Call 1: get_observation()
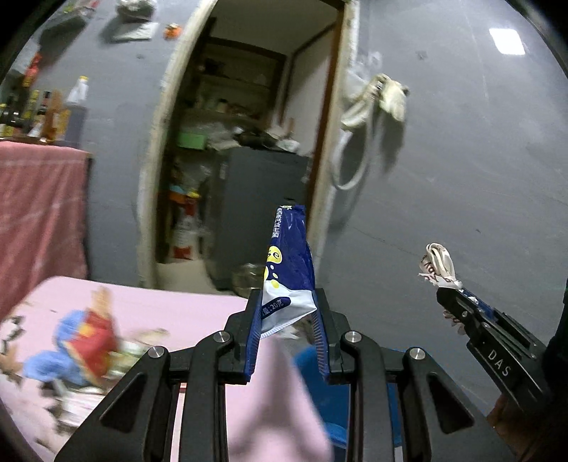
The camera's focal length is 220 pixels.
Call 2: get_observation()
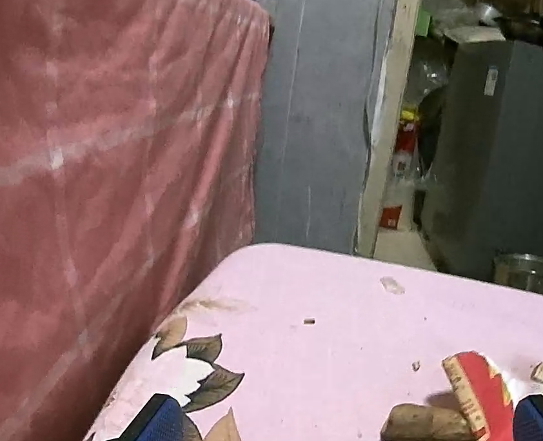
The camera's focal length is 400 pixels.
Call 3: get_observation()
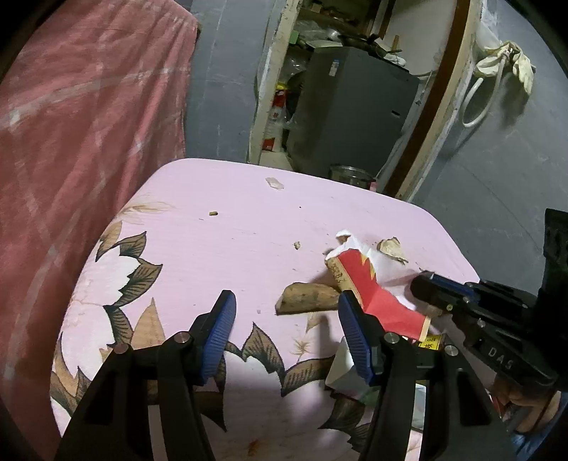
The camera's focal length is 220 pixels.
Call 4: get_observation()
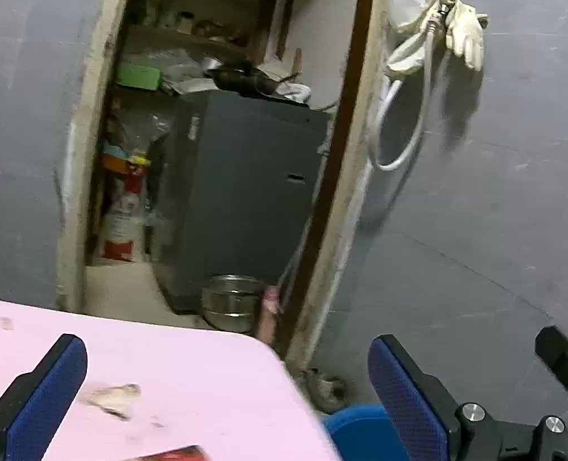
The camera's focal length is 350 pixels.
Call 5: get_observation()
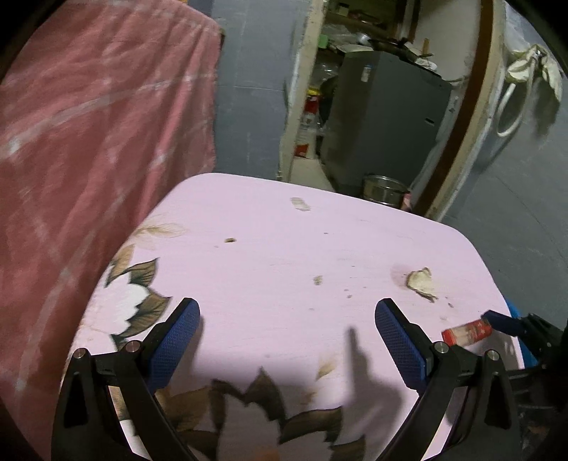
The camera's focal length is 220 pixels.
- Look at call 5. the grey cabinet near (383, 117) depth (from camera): 85.6 centimetres
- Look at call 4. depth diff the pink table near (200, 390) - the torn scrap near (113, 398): 4.9 centimetres
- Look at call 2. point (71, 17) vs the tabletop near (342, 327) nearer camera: point (71, 17)
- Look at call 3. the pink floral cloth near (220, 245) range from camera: 16.4 centimetres
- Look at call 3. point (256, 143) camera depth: 64.5 centimetres
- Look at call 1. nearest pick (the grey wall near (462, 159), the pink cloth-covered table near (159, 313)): the pink cloth-covered table
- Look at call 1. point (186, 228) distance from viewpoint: 154.9 centimetres
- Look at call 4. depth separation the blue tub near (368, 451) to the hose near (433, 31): 29.2 centimetres
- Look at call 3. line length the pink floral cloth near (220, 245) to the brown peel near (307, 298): 7.9 centimetres
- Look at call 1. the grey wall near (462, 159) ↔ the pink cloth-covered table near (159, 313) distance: 83.8 centimetres
